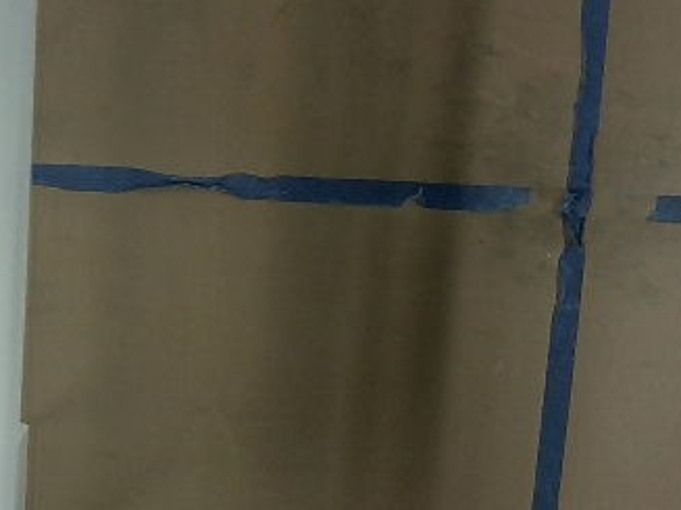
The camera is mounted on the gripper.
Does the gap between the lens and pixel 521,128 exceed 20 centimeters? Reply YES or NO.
YES
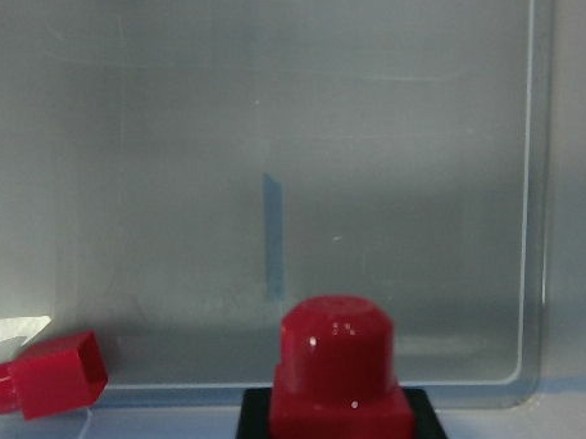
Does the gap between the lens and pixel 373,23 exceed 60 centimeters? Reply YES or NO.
NO
